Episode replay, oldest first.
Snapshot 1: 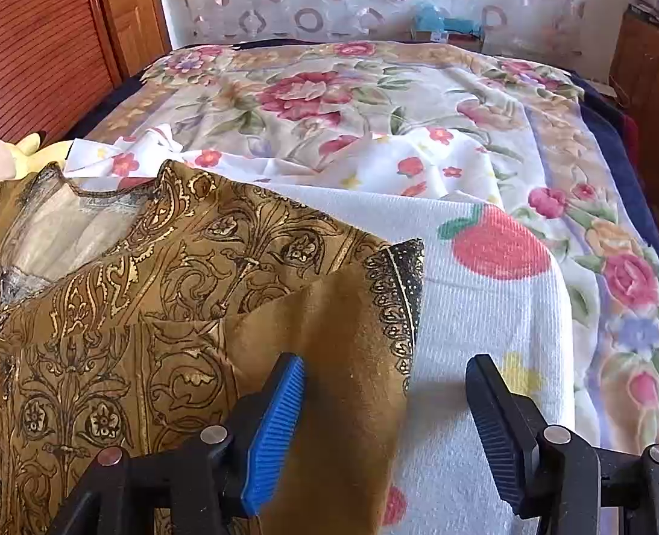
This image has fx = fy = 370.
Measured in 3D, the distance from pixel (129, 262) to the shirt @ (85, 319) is 3.7 centimeters.
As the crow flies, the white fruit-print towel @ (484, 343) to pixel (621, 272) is 47.7 centimeters.
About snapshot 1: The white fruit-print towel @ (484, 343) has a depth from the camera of 13.0 centimeters.
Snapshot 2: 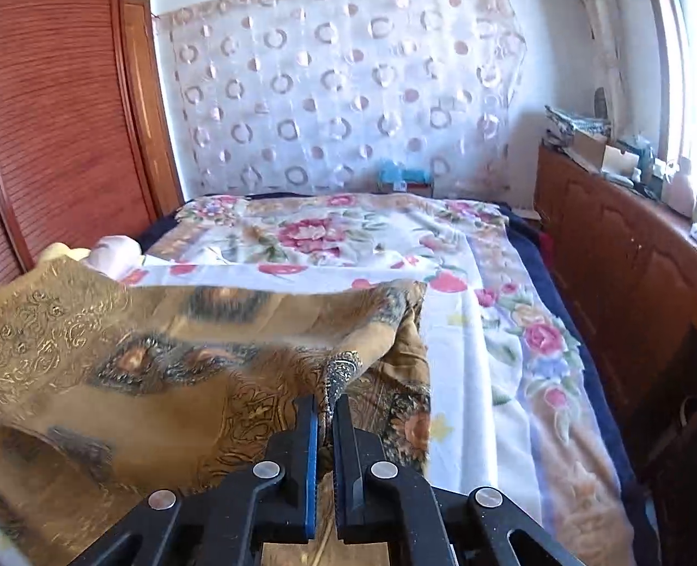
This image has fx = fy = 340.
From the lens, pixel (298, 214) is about 130.6 centimeters away.
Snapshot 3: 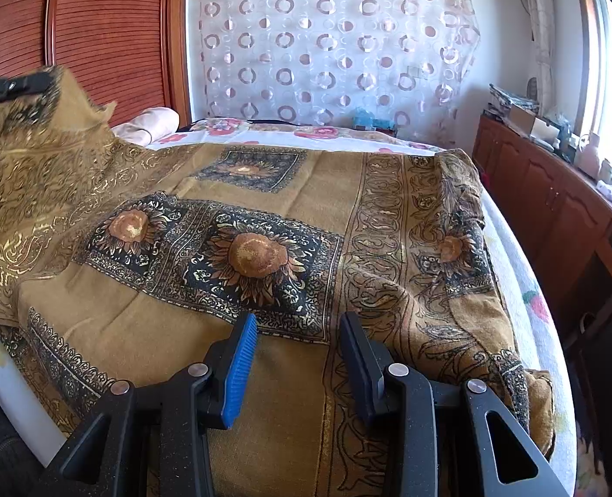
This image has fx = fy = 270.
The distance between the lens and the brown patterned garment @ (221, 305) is 12.8 centimeters.
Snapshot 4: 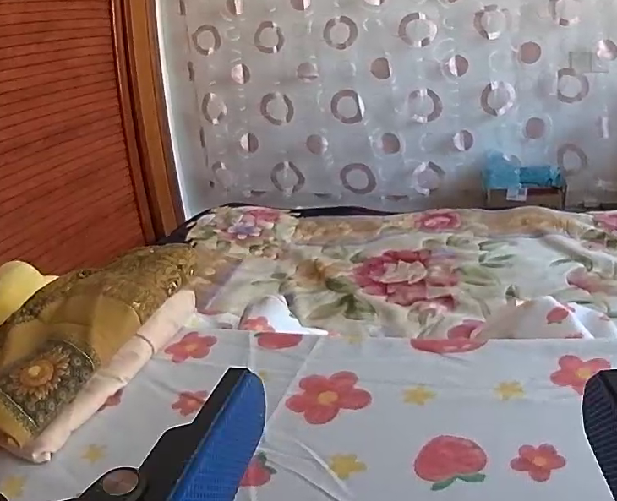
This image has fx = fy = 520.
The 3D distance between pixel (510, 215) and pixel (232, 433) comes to 146.1 centimeters.
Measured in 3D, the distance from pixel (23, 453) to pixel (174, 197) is 215.7 centimeters.
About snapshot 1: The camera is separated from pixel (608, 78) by 130.3 centimeters.
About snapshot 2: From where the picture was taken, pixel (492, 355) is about 63.1 centimeters away.
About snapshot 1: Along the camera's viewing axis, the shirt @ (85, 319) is 15.4 centimeters out.
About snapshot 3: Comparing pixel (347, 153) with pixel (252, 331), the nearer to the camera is pixel (252, 331).
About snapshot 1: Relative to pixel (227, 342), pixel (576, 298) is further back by 27.8 centimeters.
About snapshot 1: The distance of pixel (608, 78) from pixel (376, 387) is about 206.8 centimeters.
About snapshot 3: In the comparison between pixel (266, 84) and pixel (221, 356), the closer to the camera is pixel (221, 356).
